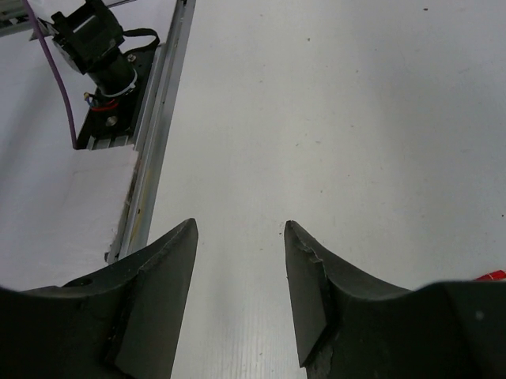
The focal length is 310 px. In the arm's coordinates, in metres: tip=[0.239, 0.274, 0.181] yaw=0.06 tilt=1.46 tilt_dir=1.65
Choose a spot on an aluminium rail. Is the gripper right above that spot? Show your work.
Aluminium rail: pixel (153, 141)
Spot straight below the gripper: (281, 306)
Offset right in the picture ≈ -0.173 m
Offset up in the picture ≈ 0.233 m
Picture right, in the arm's axes = (cos(yaw), sin(yaw)) = (cos(0.06), sin(0.06)) = (0.998, 0.060)
Picture up, in the arm's axes = (-sin(yaw), cos(yaw)) = (-0.060, 0.998)
Move = offset right · picture right + offset up · picture up = -0.173 · (0.998, 0.060) + 0.233 · (-0.060, 0.998) = (-0.187, 0.222) m
New position = tip + move = (0.239, 0.274) + (-0.187, 0.222) = (0.052, 0.496) m
Length of the move = √((-0.187)² + 0.222²) = 0.290 m
Lined up (within 0.02 m)? 0.290 ≥ 0.02, so no
